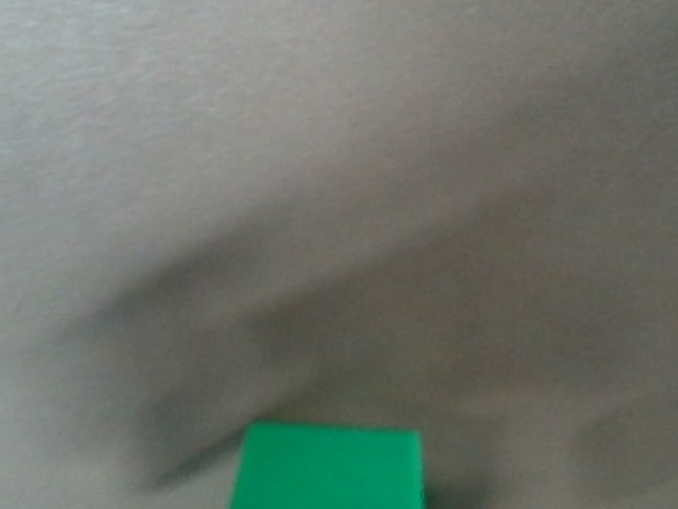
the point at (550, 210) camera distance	140 mm
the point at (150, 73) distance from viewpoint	135 mm
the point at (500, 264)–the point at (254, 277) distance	44 mm
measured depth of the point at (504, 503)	164 mm
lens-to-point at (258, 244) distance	146 mm
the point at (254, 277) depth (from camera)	148 mm
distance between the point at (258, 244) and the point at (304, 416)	38 mm
